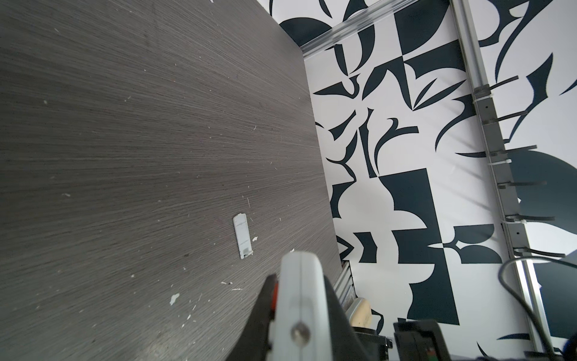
Operator: distance camera the loose white battery cover at pixel x=242, y=235
Roughly is fine.
Robot: Maybe 12 in.
Operator: Nearer to camera: point x=59, y=322, or point x=510, y=310?
Robot: Point x=59, y=322, I think.
Operator: Depth to point x=494, y=245, please. Roughly is fine.
Robot: The camera is 21 in from point x=494, y=245.
Operator: the depth at point x=193, y=341? Roughly is fine.
Robot: Estimated at 9 in.
Operator: Does point x=193, y=89 appear closer to the camera than point x=526, y=50 in this picture?
Robot: Yes
Operator: I need to know: is point x=420, y=73 over 57 in from the camera?
Robot: No
